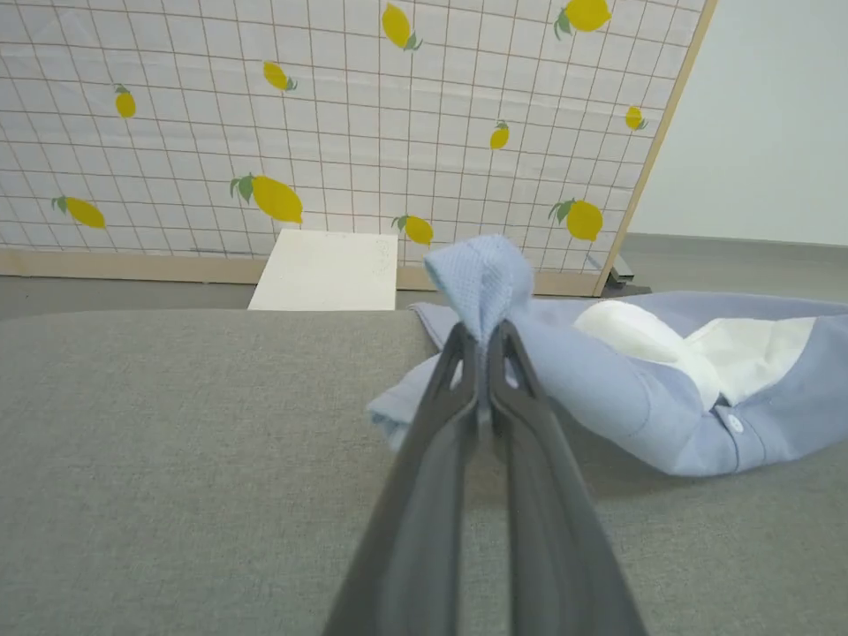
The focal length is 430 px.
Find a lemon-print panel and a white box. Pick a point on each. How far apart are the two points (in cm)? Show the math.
Lemon-print panel: pixel (303, 133), depth: about 70.1 cm
White box: pixel (325, 268), depth: about 74.9 cm
Offset in the image plane: about 21.9 cm
Depth offset = 74.9 - 70.1 = 4.8 cm
Distance = sqrt(offset in the image plane^2 + depth offset^2) = sqrt(21.9^2 + 4.8^2) = 22.4 cm
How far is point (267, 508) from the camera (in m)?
0.227
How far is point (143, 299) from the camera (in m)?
0.820
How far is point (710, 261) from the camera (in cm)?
122.1
